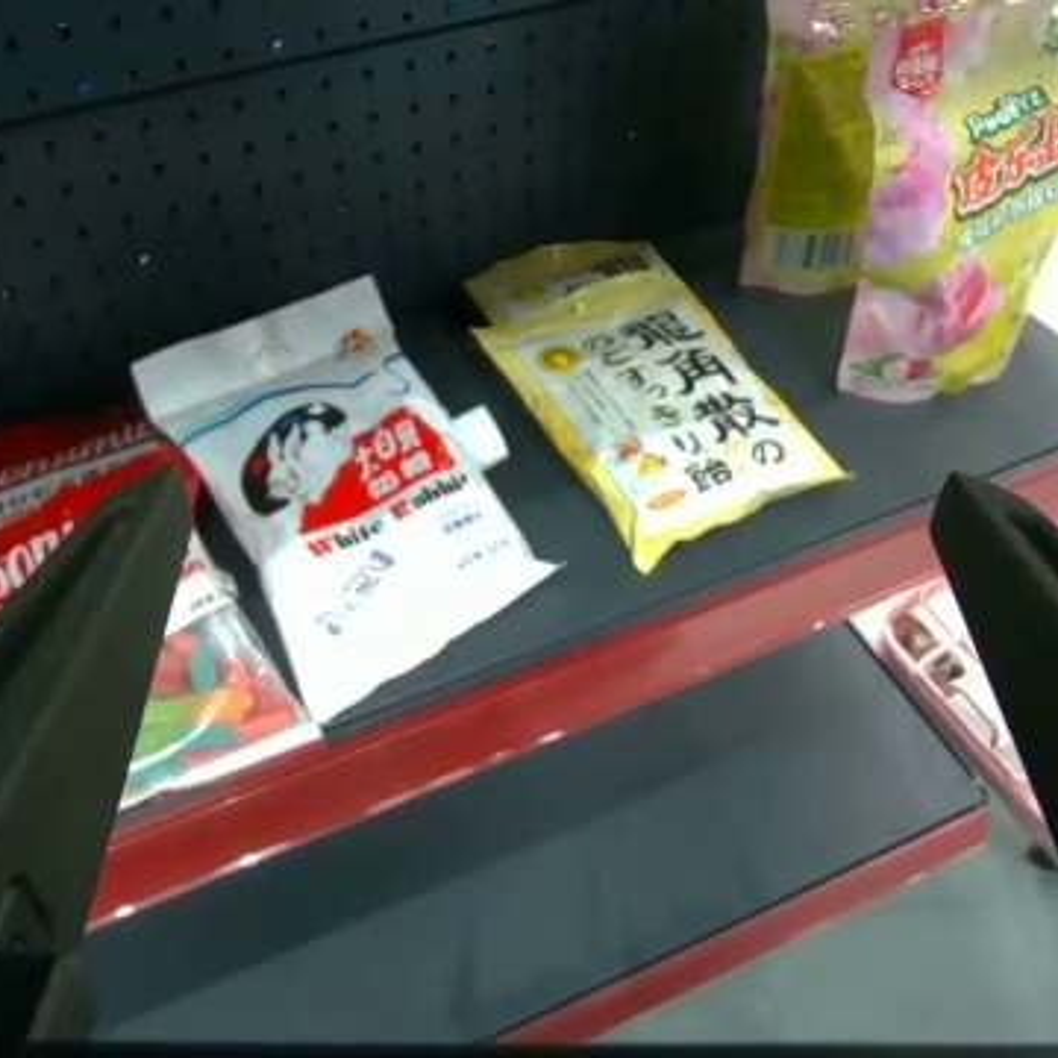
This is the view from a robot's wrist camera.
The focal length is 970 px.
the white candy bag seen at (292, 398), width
Approximately 4.8 inches.
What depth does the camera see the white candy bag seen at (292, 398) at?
Approximately 19.8 inches.
